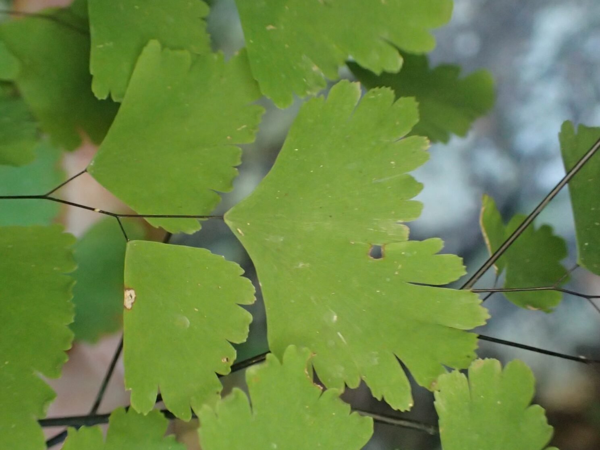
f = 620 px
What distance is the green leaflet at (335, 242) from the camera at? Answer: 0.043m
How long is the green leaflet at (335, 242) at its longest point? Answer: 0.022m
